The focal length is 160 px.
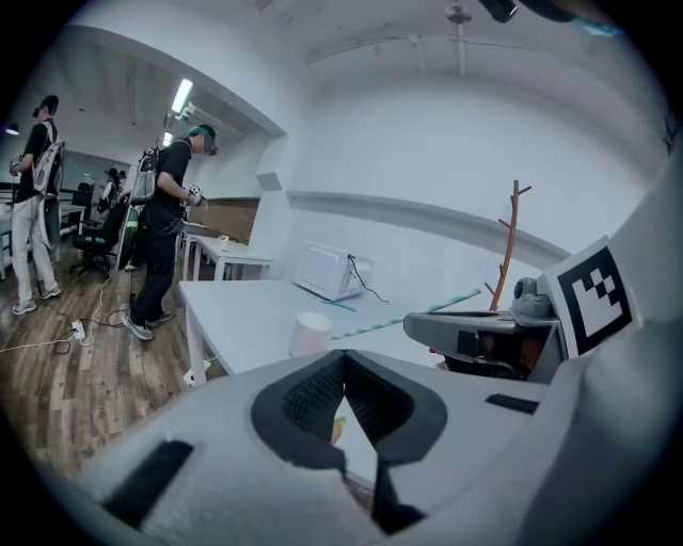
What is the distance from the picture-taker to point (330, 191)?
131.6cm

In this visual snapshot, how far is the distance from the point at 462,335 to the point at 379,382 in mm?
80

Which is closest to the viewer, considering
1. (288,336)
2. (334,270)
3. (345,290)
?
(288,336)

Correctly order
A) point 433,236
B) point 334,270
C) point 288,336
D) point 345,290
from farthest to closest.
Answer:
point 433,236
point 345,290
point 334,270
point 288,336

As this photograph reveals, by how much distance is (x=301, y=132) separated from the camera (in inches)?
57.23

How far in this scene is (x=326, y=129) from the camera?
1.38 m

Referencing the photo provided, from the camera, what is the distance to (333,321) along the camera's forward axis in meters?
0.57

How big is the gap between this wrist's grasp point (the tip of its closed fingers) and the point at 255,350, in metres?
0.29

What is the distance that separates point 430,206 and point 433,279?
516mm

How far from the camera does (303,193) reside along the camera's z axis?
1.50 metres

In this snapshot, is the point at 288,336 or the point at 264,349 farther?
the point at 288,336

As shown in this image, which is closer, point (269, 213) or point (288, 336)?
point (288, 336)

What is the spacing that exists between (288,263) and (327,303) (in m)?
1.09

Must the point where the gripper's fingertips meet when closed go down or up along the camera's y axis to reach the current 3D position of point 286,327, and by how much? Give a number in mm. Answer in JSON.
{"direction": "down", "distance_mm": 105}

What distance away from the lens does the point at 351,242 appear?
1.36 m

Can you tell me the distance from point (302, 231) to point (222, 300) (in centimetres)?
127.6

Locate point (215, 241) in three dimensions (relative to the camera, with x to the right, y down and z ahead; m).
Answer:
(-1.311, -0.320, 1.406)

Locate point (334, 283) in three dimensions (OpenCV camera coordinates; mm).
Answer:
(-33, 50, 740)

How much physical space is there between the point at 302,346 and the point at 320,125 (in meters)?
2.11

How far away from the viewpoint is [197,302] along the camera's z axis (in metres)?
0.37

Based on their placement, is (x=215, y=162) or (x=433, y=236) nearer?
(x=433, y=236)

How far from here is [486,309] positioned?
0.87 meters

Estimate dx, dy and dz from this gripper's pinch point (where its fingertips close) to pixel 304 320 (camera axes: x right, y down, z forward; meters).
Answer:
(-0.085, 0.047, 0.213)

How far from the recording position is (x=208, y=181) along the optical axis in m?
2.97

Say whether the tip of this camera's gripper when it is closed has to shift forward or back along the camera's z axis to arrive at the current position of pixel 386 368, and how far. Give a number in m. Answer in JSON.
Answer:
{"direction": "back", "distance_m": 0.031}

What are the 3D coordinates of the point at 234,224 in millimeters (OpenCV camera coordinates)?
(-1829, -817, 2394)

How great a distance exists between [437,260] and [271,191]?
180.1 cm
